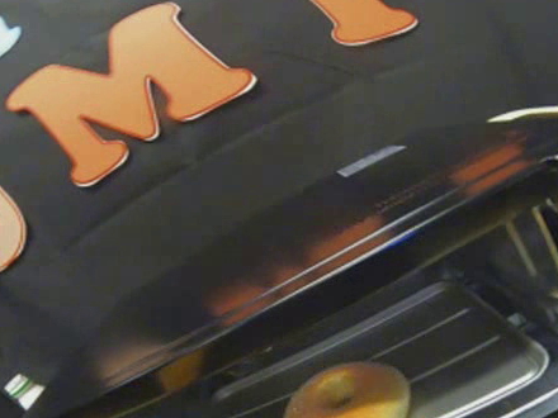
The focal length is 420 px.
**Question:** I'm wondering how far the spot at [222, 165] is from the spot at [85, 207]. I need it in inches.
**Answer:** 11.7 in.

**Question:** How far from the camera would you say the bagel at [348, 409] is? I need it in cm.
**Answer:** 18.1 cm.

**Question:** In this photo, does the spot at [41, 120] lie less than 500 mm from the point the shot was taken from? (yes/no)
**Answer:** No.

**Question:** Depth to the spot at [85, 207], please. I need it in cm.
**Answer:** 78.4 cm.

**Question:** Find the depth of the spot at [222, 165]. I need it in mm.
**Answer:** 767 mm.

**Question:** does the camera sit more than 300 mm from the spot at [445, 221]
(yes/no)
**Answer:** No.

